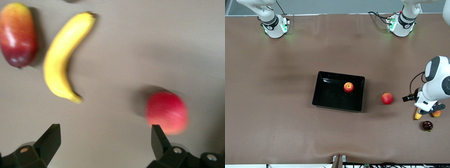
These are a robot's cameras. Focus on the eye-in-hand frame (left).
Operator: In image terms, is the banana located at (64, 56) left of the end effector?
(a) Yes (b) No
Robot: (a) Yes
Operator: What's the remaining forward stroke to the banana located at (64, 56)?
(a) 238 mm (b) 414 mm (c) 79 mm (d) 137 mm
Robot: (d) 137 mm
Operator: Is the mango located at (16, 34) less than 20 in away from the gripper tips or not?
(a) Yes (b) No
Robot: (a) Yes
